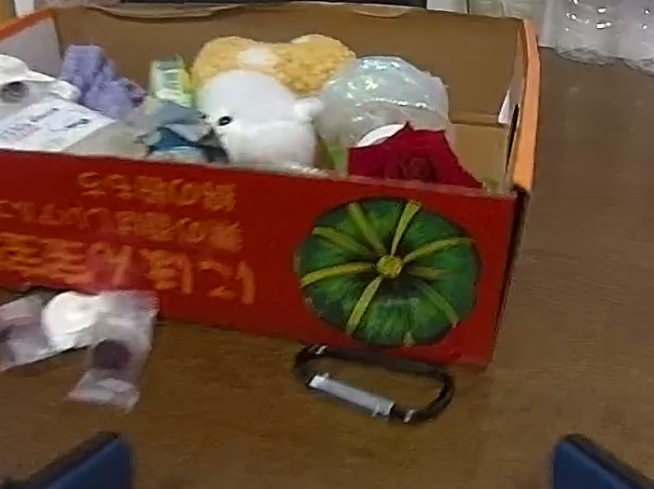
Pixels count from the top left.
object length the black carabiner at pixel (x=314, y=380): 5.5 centimetres
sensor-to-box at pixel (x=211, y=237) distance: 23.1 centimetres
